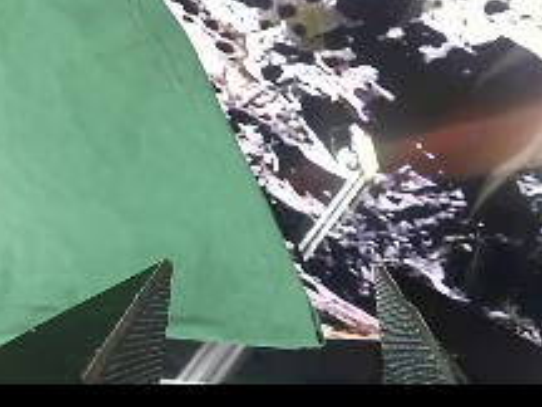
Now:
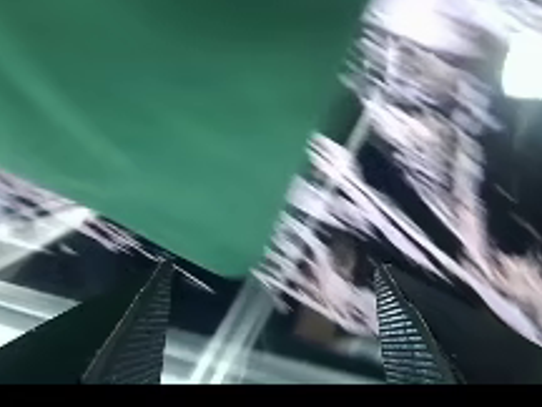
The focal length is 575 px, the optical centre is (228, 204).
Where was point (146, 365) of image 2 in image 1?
on the gripper
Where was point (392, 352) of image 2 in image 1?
on the gripper
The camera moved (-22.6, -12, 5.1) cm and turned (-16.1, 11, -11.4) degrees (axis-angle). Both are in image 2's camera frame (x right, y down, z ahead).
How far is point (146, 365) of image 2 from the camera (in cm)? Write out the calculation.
Match in image 1: it moves with the camera, so can't triangulate
Depth ≈ 10.3 cm
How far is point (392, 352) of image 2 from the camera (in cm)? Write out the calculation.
Match in image 1: it moves with the camera, so can't triangulate
Depth ≈ 10.4 cm
